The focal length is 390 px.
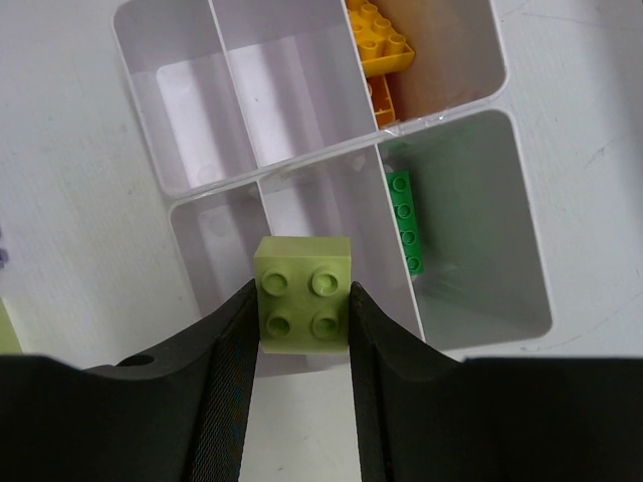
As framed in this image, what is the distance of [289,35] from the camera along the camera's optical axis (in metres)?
0.256

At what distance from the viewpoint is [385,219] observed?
0.563ft

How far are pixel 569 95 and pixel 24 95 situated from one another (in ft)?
1.238

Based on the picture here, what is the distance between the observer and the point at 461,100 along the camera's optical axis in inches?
6.57

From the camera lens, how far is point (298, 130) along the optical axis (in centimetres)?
26.4

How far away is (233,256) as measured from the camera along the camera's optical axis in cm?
26.4

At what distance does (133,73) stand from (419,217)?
0.185 m

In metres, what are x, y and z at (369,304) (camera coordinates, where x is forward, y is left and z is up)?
(0.118, -0.014, -0.017)

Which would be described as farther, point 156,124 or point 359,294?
point 156,124

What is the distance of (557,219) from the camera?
30.2 cm

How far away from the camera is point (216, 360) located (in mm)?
84

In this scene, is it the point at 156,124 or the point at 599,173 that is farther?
the point at 599,173

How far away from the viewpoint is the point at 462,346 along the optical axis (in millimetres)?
167

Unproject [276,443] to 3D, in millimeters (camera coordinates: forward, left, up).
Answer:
(281, 32, -141)

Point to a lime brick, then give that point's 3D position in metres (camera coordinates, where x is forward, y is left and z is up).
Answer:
(302, 293), at (0.129, 0.006, -0.015)

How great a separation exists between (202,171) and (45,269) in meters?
0.119

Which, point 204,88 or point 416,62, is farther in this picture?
point 204,88

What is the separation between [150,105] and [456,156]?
6.85 inches

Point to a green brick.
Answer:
(405, 223)
